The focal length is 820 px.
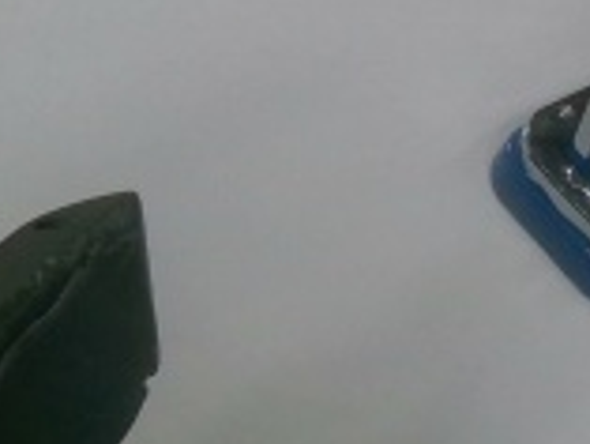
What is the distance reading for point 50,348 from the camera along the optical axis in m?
0.079

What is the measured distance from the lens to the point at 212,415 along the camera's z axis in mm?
176

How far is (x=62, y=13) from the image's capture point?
24.8 centimetres

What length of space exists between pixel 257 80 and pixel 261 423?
0.328 feet

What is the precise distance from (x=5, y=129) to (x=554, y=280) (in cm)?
14.4

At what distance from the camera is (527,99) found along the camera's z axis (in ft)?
0.750

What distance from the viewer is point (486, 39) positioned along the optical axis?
0.244 metres

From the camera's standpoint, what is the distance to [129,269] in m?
0.091

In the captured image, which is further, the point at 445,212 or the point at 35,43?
the point at 35,43

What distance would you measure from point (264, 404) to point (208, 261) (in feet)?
0.126

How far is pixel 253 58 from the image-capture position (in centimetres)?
23.8

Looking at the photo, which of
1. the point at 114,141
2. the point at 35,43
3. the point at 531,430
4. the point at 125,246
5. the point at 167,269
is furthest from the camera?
the point at 35,43

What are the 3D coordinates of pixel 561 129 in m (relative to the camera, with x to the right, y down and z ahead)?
(0.068, -0.023, 0.199)

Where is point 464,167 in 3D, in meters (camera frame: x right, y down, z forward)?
(0.046, -0.015, 0.214)

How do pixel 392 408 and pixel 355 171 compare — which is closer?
pixel 392 408

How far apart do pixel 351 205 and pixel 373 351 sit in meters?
0.041

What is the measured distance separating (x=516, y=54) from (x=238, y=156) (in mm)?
91

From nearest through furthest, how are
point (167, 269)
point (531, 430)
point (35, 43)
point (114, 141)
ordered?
point (531, 430) < point (167, 269) < point (114, 141) < point (35, 43)

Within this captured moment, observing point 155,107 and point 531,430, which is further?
point 155,107

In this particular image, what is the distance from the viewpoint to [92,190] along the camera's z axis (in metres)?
0.211

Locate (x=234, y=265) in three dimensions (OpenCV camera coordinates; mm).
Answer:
(-13, 10, 198)

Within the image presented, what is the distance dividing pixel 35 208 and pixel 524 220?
118mm

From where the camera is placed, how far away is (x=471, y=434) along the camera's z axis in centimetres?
17.2
